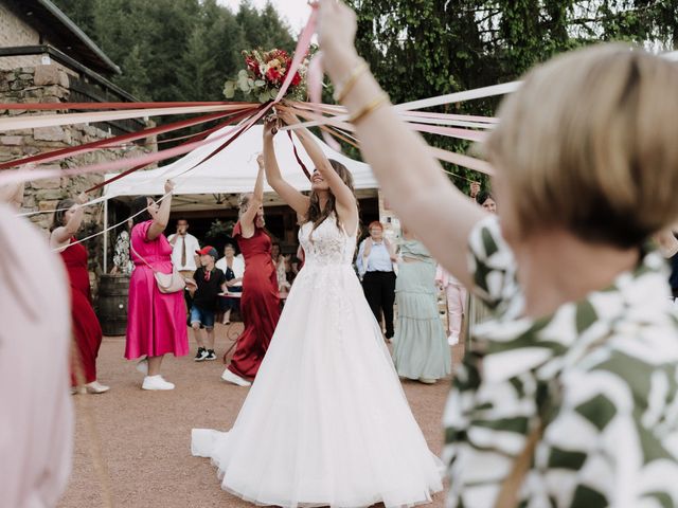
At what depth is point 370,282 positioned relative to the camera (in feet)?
33.8

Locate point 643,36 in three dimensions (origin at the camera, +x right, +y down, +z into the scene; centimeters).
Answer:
(728, -520, 1598)

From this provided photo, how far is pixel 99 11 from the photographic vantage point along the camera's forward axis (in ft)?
98.5

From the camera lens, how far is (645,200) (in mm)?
855

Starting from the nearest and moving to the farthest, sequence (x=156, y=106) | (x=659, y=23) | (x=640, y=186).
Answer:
1. (x=640, y=186)
2. (x=156, y=106)
3. (x=659, y=23)

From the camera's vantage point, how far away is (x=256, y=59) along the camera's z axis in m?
4.11

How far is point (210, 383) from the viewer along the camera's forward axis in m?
7.49

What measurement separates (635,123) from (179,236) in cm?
1212

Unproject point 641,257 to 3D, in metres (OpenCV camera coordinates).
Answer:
(0.43, 0.01, 0.95)

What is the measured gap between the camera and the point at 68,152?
2883mm

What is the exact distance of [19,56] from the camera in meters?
11.9

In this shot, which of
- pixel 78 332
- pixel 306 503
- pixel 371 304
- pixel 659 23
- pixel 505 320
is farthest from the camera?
pixel 659 23

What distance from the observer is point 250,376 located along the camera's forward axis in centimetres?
733

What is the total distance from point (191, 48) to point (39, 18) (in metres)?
12.0

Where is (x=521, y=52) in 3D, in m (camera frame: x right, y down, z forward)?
(4.15, -4.58, 15.18)

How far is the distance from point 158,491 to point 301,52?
2995 millimetres

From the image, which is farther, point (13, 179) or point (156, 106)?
point (156, 106)

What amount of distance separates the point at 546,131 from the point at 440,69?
1520cm

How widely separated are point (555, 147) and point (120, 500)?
3974mm

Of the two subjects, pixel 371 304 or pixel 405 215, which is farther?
pixel 371 304

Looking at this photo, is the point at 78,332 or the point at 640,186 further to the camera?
the point at 78,332

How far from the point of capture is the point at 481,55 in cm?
1571

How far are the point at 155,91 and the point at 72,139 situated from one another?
1881cm
